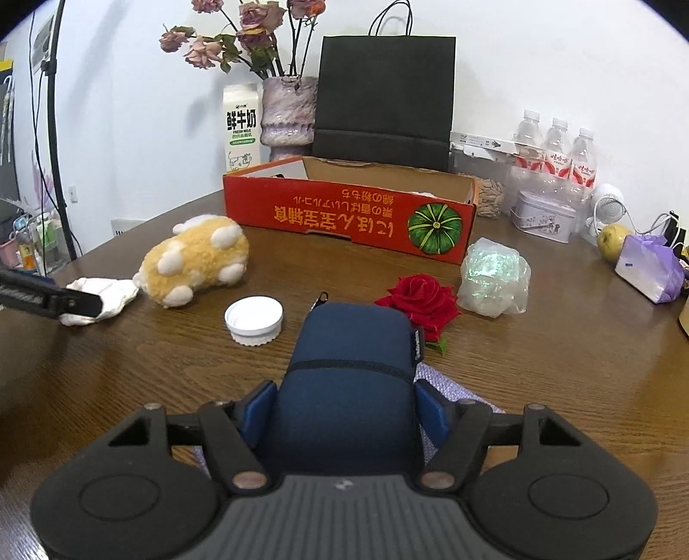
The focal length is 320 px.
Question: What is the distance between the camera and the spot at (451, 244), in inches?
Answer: ~12.9 inches

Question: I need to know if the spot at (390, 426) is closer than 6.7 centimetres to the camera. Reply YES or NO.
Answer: NO

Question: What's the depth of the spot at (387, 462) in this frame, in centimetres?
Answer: ~9.7 centimetres

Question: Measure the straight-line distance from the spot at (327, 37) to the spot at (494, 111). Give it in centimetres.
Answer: ~35.4 centimetres

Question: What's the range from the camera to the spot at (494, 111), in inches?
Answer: ~19.6 inches

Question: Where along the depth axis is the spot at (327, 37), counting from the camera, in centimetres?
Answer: ~43.4 centimetres

